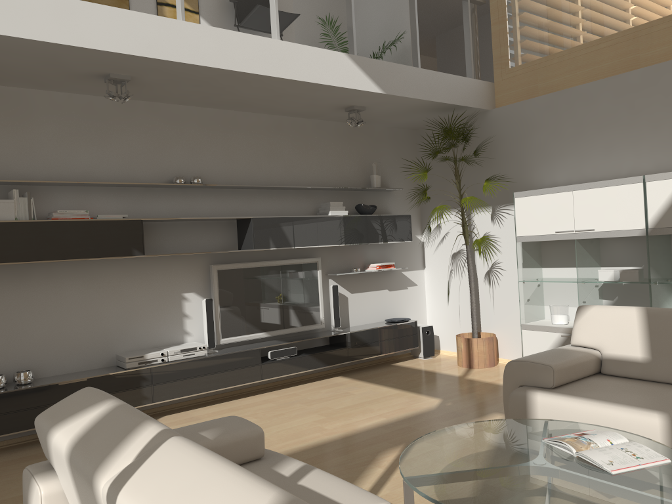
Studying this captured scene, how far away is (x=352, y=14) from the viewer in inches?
202

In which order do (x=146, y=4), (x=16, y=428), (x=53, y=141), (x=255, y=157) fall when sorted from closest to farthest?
(x=16, y=428)
(x=53, y=141)
(x=146, y=4)
(x=255, y=157)

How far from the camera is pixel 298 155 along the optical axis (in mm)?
6014

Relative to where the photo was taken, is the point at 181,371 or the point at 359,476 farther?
the point at 181,371

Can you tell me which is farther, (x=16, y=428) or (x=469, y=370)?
(x=469, y=370)

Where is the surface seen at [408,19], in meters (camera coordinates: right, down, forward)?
(0.89, -2.85, 7.14)

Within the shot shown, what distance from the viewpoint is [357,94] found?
17.3ft

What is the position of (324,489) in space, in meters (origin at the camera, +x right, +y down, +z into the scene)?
(-0.04, 0.89, 2.19)

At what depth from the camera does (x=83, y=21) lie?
371cm

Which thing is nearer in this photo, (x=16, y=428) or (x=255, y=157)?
(x=16, y=428)

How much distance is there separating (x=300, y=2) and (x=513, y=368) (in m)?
5.67

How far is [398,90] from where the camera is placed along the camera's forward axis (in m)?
5.38

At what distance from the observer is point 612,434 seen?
2.65m

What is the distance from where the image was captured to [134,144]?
499 centimetres

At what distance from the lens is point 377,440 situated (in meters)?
3.97

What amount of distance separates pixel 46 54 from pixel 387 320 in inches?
169

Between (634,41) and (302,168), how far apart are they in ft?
10.7

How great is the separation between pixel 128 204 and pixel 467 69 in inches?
146

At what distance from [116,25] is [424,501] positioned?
3.47 metres

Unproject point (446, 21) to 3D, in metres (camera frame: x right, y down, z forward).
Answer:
(2.05, -4.27, 10.80)

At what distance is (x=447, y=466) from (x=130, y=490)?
150 cm

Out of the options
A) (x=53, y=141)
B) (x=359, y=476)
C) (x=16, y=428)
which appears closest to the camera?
(x=359, y=476)

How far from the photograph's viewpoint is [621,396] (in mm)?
3186
